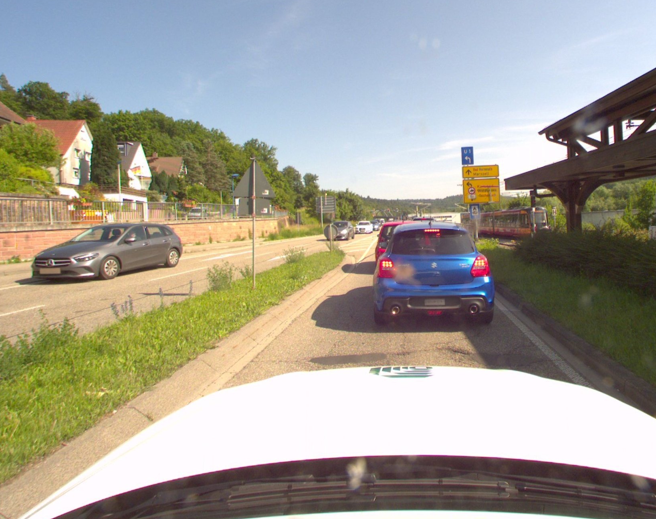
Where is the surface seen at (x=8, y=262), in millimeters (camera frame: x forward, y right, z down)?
(16349, -11188, -51)

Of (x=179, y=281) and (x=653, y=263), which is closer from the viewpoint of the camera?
(x=653, y=263)

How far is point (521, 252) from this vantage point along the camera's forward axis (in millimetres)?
10668

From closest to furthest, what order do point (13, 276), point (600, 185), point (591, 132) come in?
point (591, 132)
point (600, 185)
point (13, 276)

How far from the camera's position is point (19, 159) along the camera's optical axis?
29.4m

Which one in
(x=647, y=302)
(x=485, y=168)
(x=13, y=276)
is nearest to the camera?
(x=647, y=302)

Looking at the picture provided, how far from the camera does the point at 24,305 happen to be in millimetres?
8767

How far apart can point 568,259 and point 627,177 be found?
5.35 m

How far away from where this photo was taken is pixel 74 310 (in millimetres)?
8069

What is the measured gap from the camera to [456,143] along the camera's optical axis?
18.0 meters

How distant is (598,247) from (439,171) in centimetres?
1213

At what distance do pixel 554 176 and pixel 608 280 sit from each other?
3.71 meters

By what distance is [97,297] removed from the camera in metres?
9.19

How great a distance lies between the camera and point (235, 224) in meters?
30.2

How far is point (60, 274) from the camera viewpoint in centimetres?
1175

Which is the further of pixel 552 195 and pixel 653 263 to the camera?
pixel 552 195

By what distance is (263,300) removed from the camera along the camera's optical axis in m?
6.99

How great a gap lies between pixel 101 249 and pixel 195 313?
7339 mm

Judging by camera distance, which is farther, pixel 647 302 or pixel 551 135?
pixel 551 135

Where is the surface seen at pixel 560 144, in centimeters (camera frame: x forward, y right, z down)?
(1132, 763, -369)

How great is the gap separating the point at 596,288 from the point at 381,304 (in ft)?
13.2

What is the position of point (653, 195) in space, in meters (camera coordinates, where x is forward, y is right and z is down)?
(52.82, 51.54, -9.61)

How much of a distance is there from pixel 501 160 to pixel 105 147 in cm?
5471
